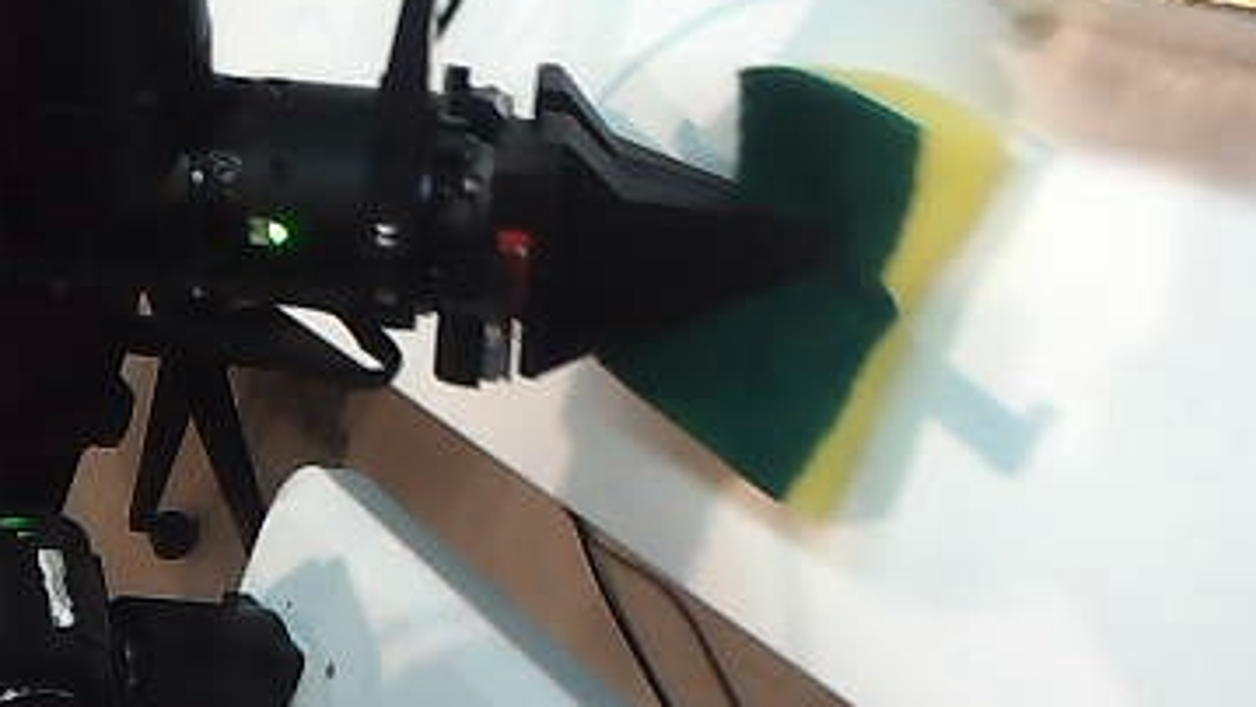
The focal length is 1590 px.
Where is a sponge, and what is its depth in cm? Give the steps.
Location: (774, 379)
Opposite edges: (710, 449), (895, 79)
Size in the image = sqrt((895 - 710)^2 + (449 - 79)^2) = 414 px
Real size: about 10.4 cm
Distance = focal length * real size / size in the image = 1590 * 10.4 / 414 = 39.9 cm
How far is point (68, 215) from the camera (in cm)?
36.6
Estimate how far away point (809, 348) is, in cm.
39.3
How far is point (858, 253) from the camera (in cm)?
38.7
